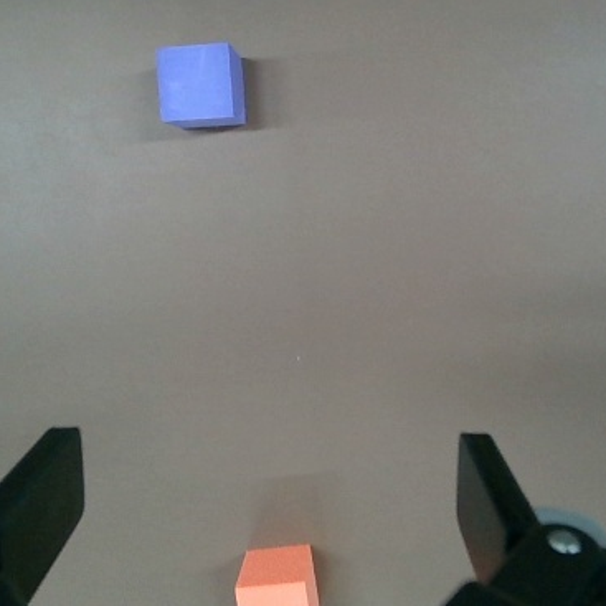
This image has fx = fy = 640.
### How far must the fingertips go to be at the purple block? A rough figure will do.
about 39 centimeters

